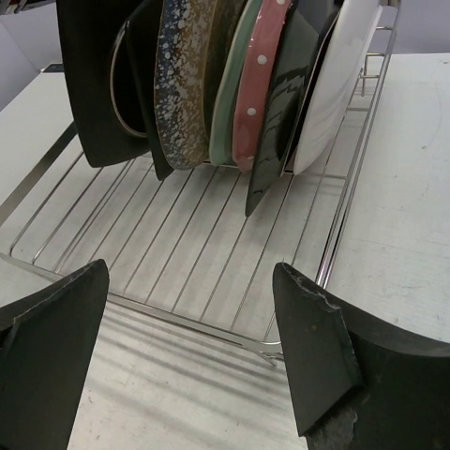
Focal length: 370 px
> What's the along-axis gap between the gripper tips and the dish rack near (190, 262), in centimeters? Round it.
14 cm
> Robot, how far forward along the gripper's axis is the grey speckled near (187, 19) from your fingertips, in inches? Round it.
7 in
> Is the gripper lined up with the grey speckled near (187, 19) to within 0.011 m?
no
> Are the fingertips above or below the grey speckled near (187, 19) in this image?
below
